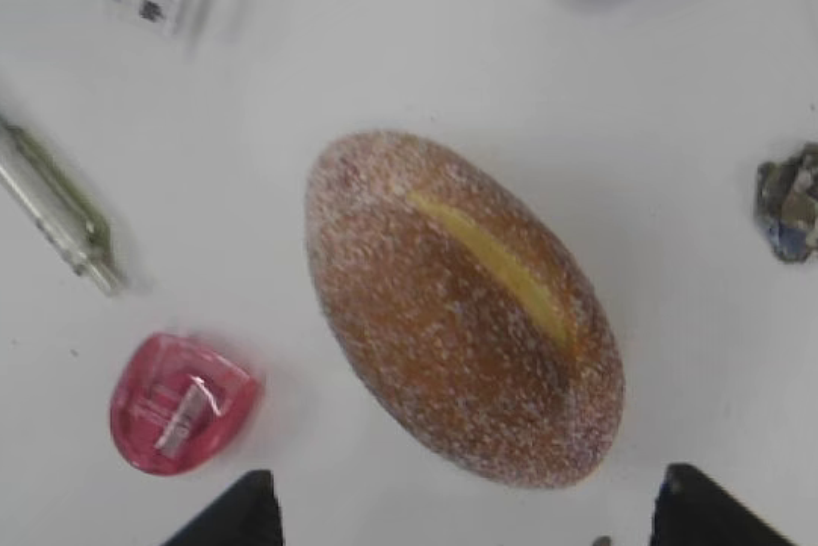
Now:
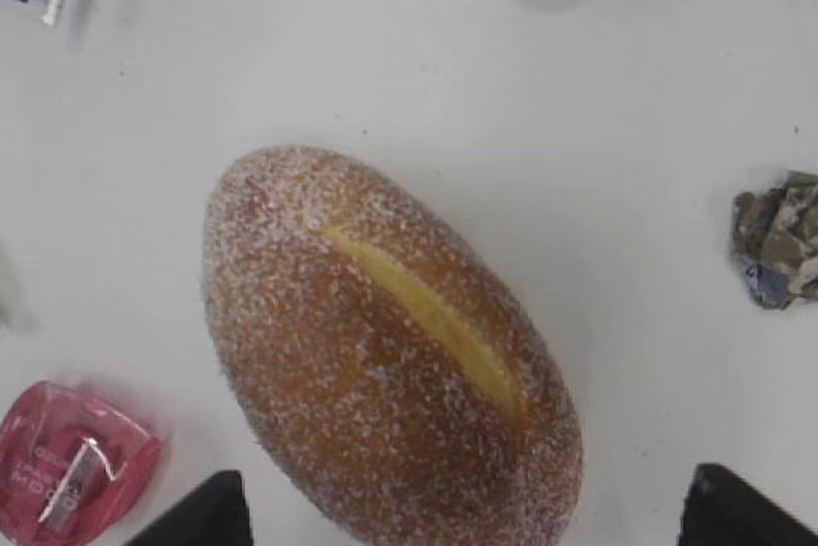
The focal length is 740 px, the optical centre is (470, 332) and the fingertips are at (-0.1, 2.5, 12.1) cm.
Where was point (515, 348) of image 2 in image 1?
[568, 287]
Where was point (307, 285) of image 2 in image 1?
[397, 238]
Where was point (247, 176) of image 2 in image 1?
[341, 155]
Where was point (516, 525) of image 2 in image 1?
[567, 438]
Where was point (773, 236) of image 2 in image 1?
[792, 198]
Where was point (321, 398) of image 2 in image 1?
[407, 328]
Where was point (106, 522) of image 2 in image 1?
[213, 450]
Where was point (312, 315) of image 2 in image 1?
[401, 262]
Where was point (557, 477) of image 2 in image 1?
[602, 399]
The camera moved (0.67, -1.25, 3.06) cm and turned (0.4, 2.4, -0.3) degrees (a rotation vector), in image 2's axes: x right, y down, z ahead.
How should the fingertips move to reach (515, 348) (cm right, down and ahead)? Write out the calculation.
Same point in image 1: (568, 287)
Lens distortion: small
With the camera's turn undone = (568, 287) rotated by (-0.4, -2.4, 0.3) degrees = (537, 293)
Parallax in y = 293 − 348 = -55 px
Pixels from centre = 293 − 332 = -39 px
Depth = (focal length × move down − pixels from centre × move ahead) ÷ parallax = (740 × (-1.25) − (-39) × 3.06) ÷ (-55) = (-925 − (-119.34)) ÷ (-55) = -805.66 ÷ (-55) = 14.6 cm
Right of the camera = (x − centre x) × depth ÷ focal length = (515 − 470) × 14.6 ÷ 740 = 0.9 cm
Down from the camera = (y − centre y) × depth ÷ focal length = (348 − 332) × 14.6 ÷ 740 = 0.3 cm
From the fingertips = (right, down, depth) − fingertips = (0.9, 0.3, 14.6) − (-0.1, 2.5, 12.1) = (1.0, -2.2, 2.5) cm
Would the fingertips close on that exact spot? no
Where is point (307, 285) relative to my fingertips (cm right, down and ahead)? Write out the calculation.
Same point in image 1: (397, 238)
Lens distortion: small
With the camera's turn undone = (397, 238) rotated by (-0.4, -2.4, 0.3) degrees = (366, 242)
Parallax in x = 366 − 307 = 59 px
Pixels from centre = 366 − 470 = -104 px
Depth = (focal length × move right − pixels from centre × move ahead) ÷ parallax = (740 × 0.67 − (-104) × 3.06) ÷ 59 = (495.8 − (-318.24)) ÷ 59 = 814.04 ÷ 59 = 13.8 cm
Right of the camera = (x − centre x) × depth ÷ focal length = (307 − 470) × 13.8 ÷ 740 = -3.0 cm
Down from the camera = (y − centre y) × depth ÷ focal length = (285 − 332) × 13.8 ÷ 740 = -0.9 cm
From the fingertips = (right, down, depth) − fingertips = (-3.0, -0.9, 13.8) − (-0.1, 2.5, 12.1) = (-2.9, -3.4, 1.7) cm
Would the fingertips close on that exact spot? no
